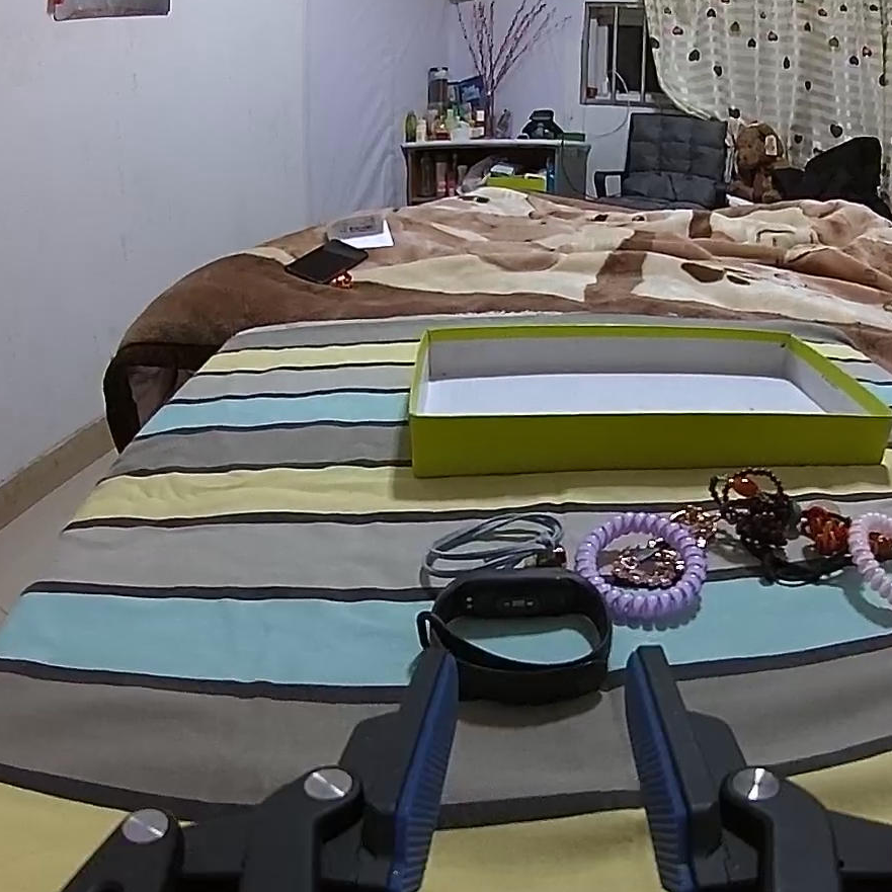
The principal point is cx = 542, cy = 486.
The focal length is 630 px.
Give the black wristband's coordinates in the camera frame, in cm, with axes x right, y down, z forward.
(0.0, 3.2, 22.7)
